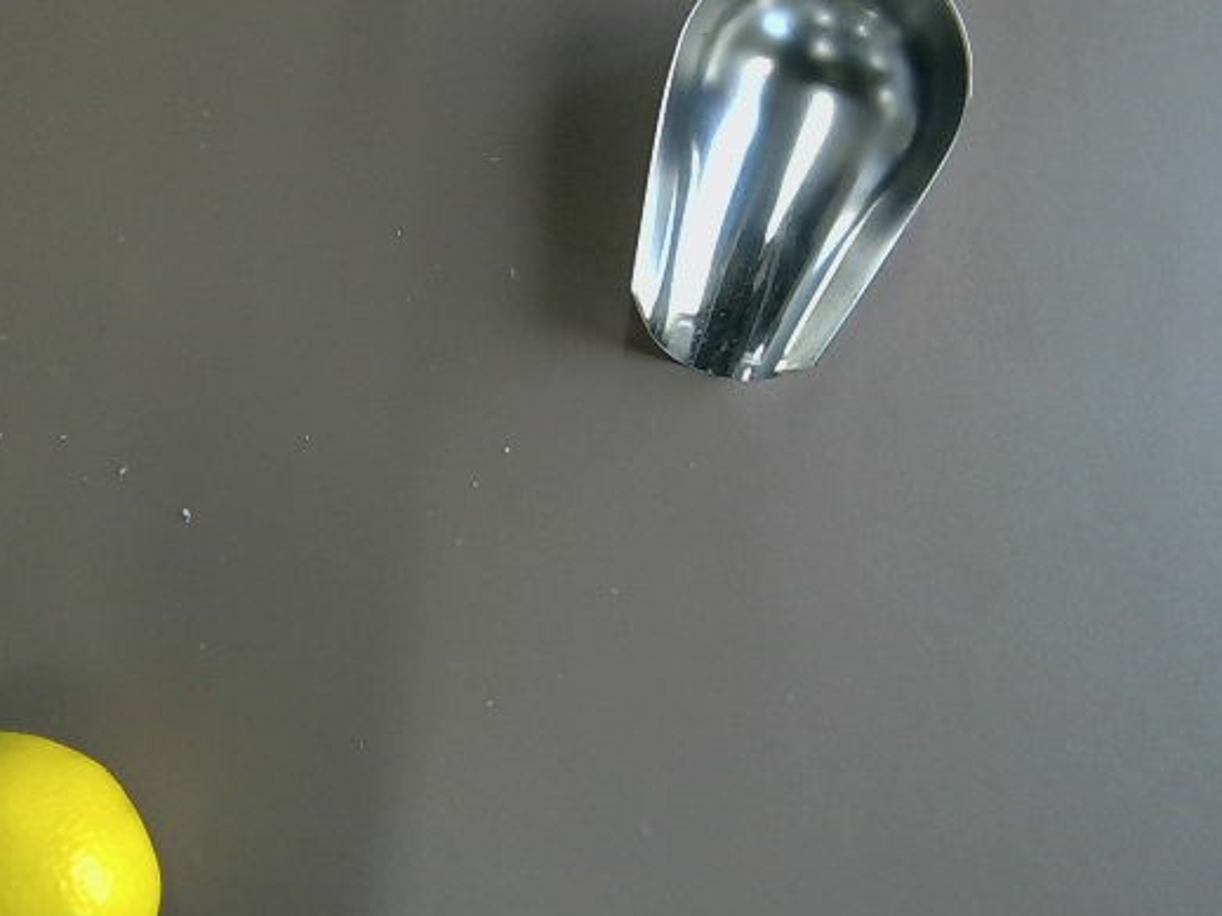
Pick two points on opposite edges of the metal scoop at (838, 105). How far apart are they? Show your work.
Physical span ≈ 9.5 cm
Endpoints: (674, 62), (954, 136)
Span in the image = √((954 - 674)² + (136 - 62)²) = 290 px
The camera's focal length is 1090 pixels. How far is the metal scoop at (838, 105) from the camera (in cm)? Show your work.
Distance = focal length · physical span / span in the image = 1090 · 9.5 / 290 = 35.7 cm
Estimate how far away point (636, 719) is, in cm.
37.3
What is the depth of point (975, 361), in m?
0.387
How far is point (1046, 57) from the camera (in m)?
0.399
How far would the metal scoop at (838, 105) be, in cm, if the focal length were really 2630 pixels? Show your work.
Distance = focal length · physical span / span in the image = 2630 · 9.5 / 290 = 86.2 cm
